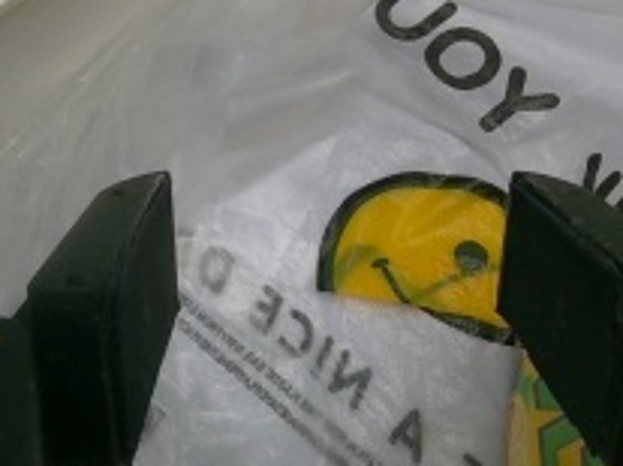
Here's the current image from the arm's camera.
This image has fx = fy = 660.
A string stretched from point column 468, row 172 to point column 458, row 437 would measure 0.09 m.
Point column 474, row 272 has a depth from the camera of 0.23 m.
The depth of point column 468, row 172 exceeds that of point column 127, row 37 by 0.04 m.
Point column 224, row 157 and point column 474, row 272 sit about 0.10 m from each other.
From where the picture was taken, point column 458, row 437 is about 0.22 m away.
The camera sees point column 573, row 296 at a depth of 0.08 m.
